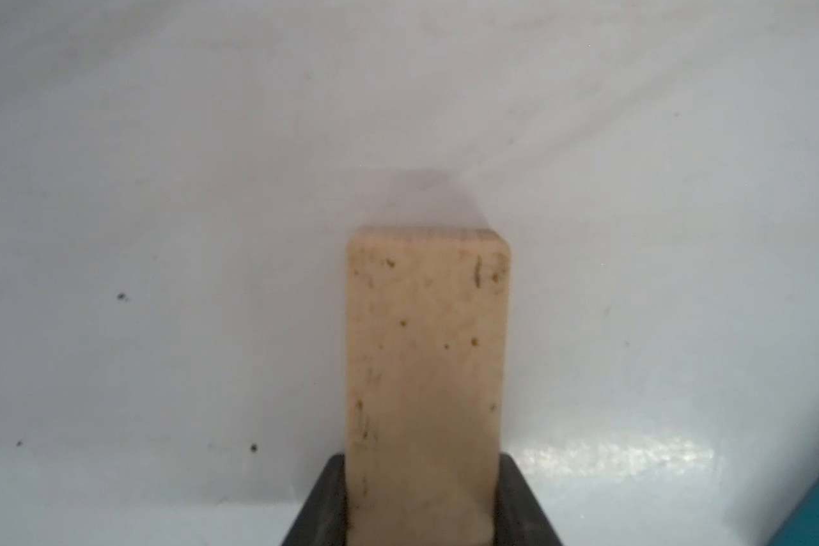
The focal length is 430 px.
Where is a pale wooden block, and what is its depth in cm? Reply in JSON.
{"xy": [445, 518], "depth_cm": 8.1}
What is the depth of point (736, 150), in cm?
8.4
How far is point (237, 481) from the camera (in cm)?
9.5
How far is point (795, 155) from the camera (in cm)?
8.4
